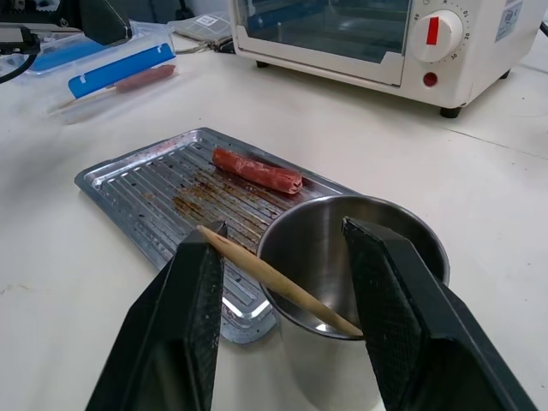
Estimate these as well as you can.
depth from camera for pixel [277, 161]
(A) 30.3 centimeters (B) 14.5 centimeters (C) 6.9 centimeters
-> A
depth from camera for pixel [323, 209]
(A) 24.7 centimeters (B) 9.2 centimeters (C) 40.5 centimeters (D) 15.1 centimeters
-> D
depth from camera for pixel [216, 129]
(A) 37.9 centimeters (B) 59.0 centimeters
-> A
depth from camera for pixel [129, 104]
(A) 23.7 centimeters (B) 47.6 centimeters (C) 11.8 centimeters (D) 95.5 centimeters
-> B
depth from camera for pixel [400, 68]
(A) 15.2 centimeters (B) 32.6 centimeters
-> B
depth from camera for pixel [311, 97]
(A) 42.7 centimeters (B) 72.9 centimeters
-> A
